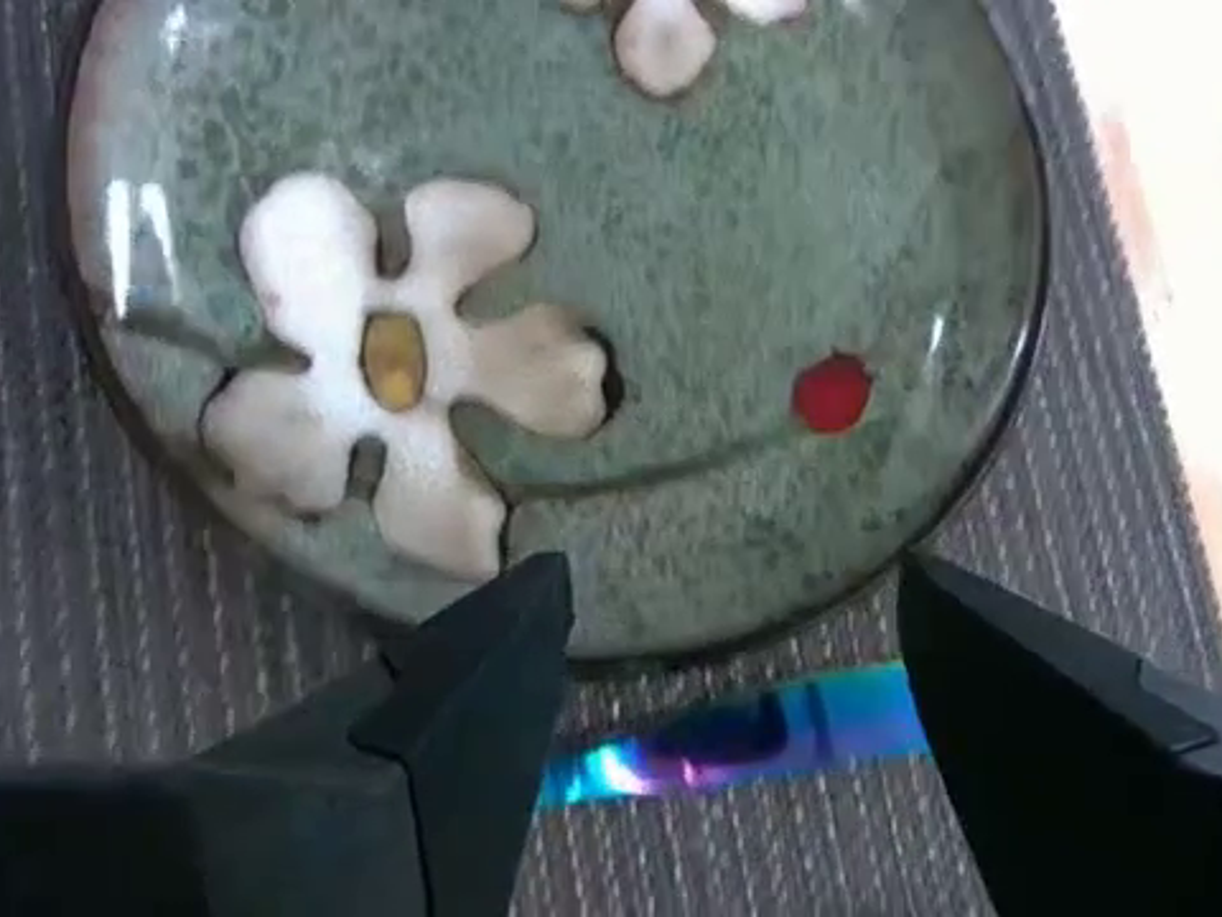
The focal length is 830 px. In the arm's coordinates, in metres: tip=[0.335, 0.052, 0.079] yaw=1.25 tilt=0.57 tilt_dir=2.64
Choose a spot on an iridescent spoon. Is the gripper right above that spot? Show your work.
Iridescent spoon: at (734, 729)
Where the gripper would land: (690, 610)
Gap right in the picture ≈ 0.011 m
Gap up in the picture ≈ -0.026 m
Picture right, in the arm's axes = (cos(yaw), sin(yaw)) = (cos(1.25), sin(1.25)) = (0.315, 0.949)
Picture up, in the arm's axes = (-sin(yaw), cos(yaw)) = (-0.949, 0.315)
Move = gap right · picture right + gap up · picture up = 0.011 · (0.315, 0.949) + (-0.026) · (-0.949, 0.315) = (0.028, 0.002) m
New position = tip + move = (0.335, 0.052) + (0.028, 0.002) = (0.363, 0.054) m
Distance to move = √(0.028² + 0.002²) = 0.028 m
Lined up (within 0.02 m)? 0.028 ≥ 0.02, so no
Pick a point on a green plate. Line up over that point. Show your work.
Green plate: at (556, 281)
Where the gripper would land: (690, 610)
Gap right in the picture ≈ -0.031 m
Gap up in the picture ≈ 0.076 m
Picture right, in the arm's axes = (cos(yaw), sin(yaw)) = (cos(1.25), sin(1.25)) = (0.315, 0.949)
Picture up, in the arm's axes = (-sin(yaw), cos(yaw)) = (-0.949, 0.315)
Move = gap right · picture right + gap up · picture up = -0.031 · (0.315, 0.949) + 0.076 · (-0.949, 0.315) = (-0.082, -0.005) m
New position = tip + move = (0.335, 0.052) + (-0.082, -0.005) = (0.253, 0.047) m
Distance to move = √((-0.082)² + (-0.005)²) = 0.082 m
Lined up to begin with (within 0.02 m)? 0.082 ≥ 0.02, so no
